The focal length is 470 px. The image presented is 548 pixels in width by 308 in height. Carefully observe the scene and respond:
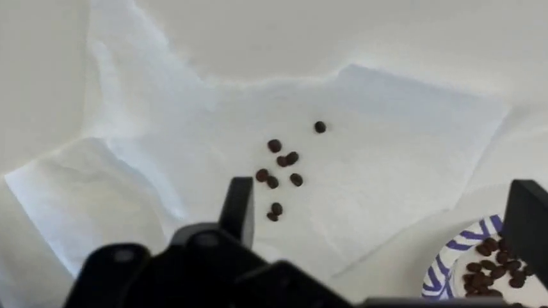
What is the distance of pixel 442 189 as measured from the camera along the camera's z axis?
0.326 meters

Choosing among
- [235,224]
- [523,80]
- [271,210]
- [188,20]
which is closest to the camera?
[235,224]

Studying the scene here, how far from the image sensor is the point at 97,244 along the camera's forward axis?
409 mm

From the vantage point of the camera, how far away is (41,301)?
453 mm

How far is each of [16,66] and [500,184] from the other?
35.8 cm

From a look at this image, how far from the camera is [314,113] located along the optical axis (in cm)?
32.1

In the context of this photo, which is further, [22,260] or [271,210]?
[22,260]

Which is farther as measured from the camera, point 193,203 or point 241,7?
point 193,203

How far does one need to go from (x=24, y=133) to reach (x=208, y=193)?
15.4 cm

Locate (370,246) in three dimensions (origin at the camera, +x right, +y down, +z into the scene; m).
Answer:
(0.074, 0.071, 0.356)

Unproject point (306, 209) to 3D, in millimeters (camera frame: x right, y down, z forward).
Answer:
(25, 42, 353)

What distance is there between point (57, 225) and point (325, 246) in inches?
9.07

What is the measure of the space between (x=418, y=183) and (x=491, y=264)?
2.97 inches

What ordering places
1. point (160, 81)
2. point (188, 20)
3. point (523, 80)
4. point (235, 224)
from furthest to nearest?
point (160, 81), point (188, 20), point (523, 80), point (235, 224)

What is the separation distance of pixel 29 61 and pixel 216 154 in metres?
0.153

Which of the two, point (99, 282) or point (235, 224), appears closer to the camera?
point (99, 282)

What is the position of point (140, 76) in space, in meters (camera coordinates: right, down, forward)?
(-0.095, -0.055, 0.337)

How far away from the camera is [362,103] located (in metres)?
0.311

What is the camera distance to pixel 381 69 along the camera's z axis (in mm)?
300

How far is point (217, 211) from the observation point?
0.370 m

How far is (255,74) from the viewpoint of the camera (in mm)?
318

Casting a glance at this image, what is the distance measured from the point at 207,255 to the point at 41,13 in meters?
0.293

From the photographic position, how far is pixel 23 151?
38.5 cm
